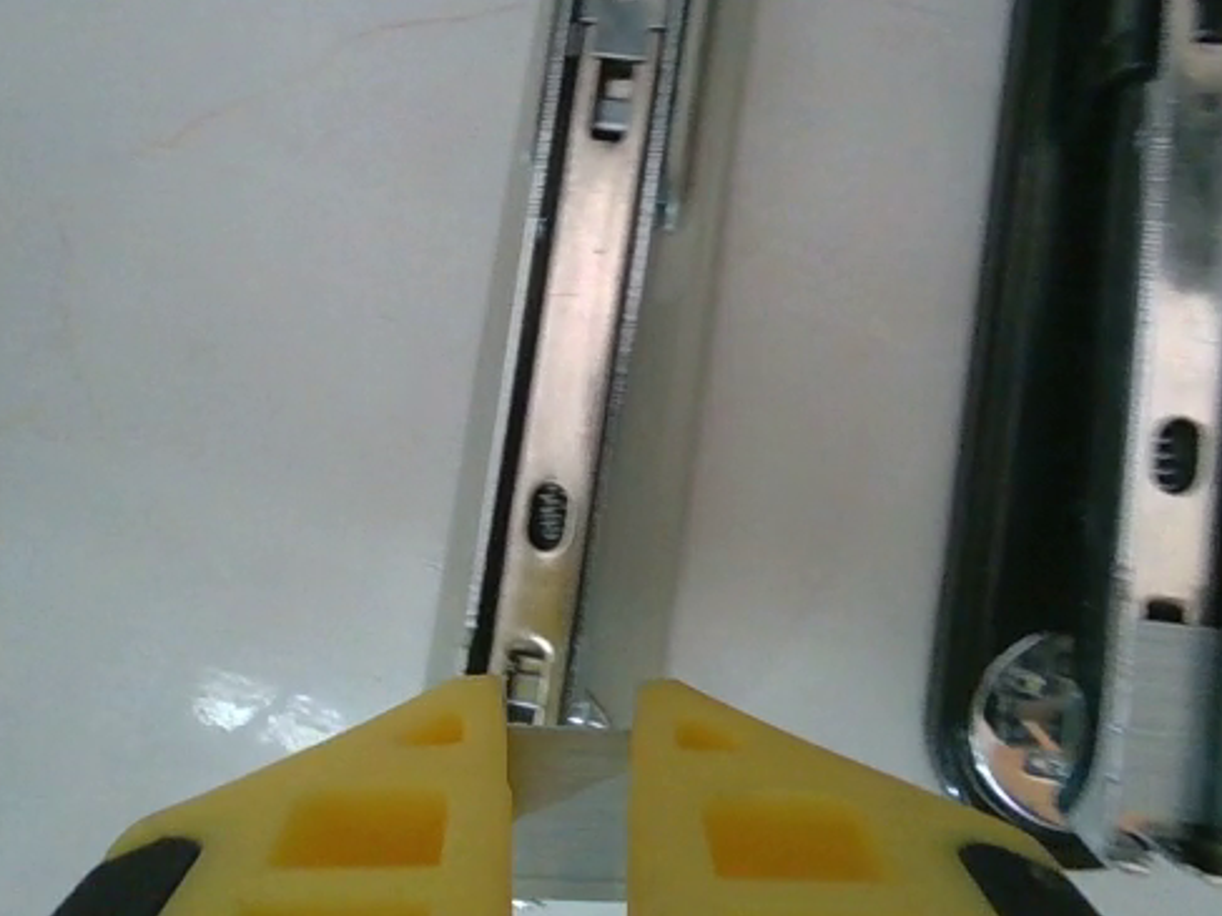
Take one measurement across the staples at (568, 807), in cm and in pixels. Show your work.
Actual span ≈ 1.7 cm
Edge pixels: (565, 898), (571, 725)
Span in pixels = √((571 - 565)² + (898 - 725)²) = 173 px
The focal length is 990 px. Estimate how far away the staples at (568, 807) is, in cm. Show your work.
Depth = focal length × actual span / span in pixels = 990 × 1.7 / 173 = 9.7 cm
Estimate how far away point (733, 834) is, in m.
0.070
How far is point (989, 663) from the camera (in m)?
0.138
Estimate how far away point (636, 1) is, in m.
0.129
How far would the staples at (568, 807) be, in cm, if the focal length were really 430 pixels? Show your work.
Depth = focal length × actual span / span in pixels = 430 × 1.7 / 173 = 4.2 cm
